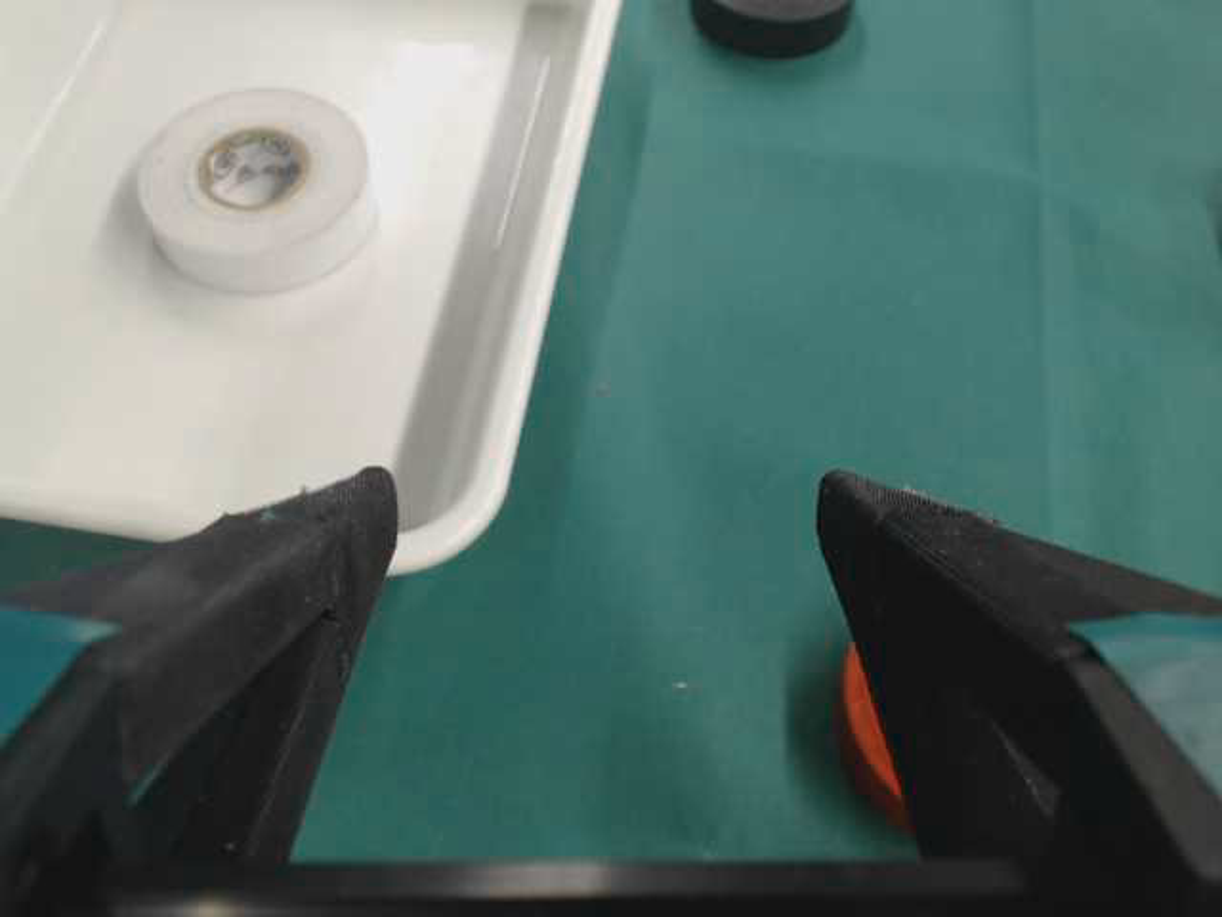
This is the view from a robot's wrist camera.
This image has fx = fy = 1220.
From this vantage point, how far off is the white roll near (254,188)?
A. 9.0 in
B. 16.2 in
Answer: B
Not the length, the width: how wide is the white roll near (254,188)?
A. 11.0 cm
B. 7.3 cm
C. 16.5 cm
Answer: B
